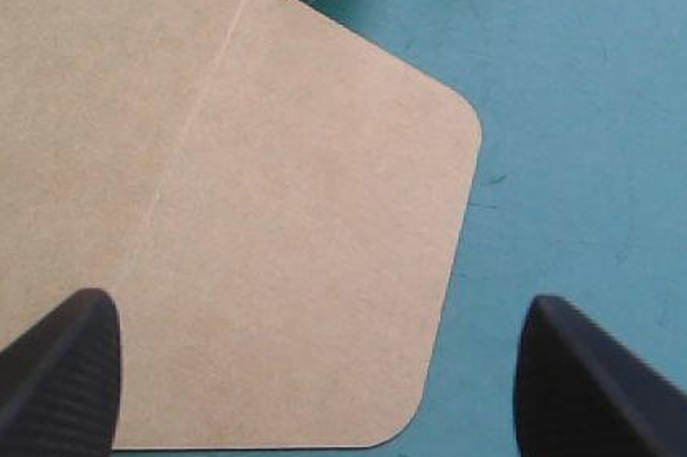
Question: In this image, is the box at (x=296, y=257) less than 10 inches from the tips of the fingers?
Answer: yes

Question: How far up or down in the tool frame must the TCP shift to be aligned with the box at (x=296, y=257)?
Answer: down by 2.2 inches

